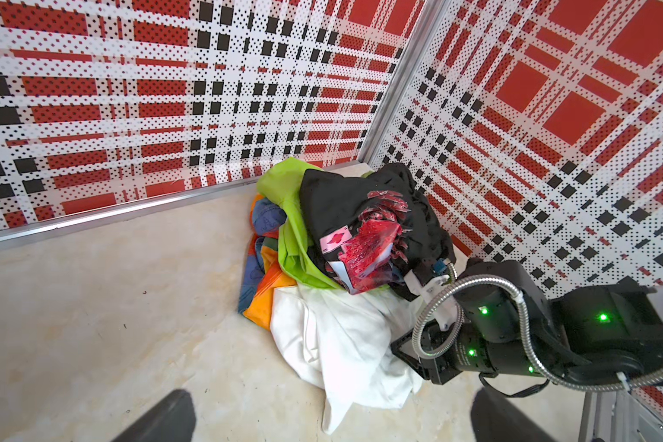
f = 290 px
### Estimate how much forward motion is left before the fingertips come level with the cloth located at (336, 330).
244 millimetres

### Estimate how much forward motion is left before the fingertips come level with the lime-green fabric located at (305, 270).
278 millimetres

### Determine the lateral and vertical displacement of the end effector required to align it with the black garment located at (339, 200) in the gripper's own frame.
16 millimetres right; 50 millimetres down

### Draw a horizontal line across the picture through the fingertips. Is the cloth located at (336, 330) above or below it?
above

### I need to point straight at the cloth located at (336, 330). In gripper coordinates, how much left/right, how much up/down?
11 millimetres right; 195 millimetres down

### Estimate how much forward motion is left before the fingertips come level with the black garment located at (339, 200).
327 millimetres

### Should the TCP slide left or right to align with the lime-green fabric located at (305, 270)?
left

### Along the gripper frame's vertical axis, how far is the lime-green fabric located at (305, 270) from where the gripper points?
127 millimetres down

